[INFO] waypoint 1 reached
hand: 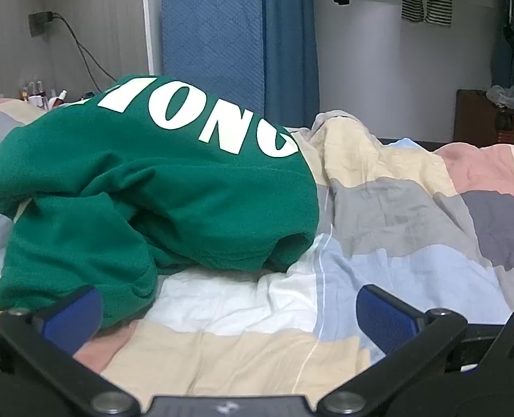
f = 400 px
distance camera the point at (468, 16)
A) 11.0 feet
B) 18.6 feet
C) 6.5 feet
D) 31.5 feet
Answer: C
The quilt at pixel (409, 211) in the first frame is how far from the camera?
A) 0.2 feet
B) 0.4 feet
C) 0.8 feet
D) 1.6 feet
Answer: D
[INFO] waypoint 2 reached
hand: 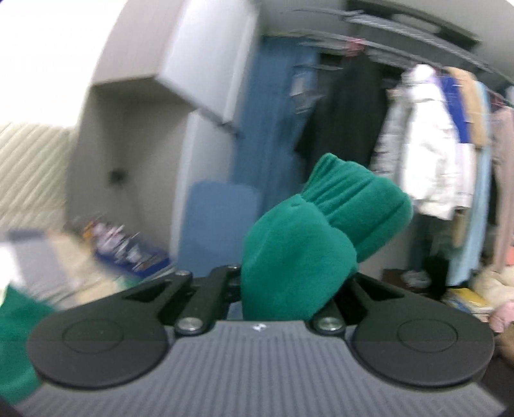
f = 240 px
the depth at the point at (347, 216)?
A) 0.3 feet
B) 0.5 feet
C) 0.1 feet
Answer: A
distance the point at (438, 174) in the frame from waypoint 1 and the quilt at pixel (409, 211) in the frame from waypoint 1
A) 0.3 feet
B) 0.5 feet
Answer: B
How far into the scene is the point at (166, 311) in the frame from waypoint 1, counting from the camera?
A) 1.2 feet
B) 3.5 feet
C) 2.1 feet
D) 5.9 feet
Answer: A
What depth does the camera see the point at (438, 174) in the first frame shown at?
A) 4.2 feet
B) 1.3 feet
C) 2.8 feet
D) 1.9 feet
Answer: D
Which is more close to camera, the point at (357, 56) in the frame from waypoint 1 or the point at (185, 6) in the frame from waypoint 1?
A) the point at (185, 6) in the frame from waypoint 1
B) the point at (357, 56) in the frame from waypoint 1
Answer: A
